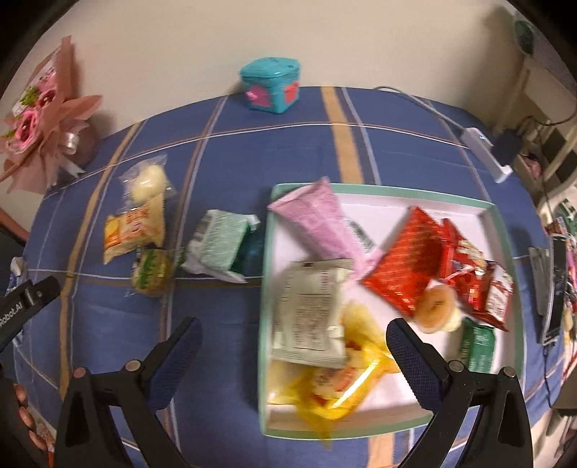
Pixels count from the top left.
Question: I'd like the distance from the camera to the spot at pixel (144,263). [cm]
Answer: 20.0

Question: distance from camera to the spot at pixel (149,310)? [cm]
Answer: 19.9

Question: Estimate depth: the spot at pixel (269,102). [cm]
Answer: 28.9

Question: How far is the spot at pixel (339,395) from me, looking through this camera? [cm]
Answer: 12.1

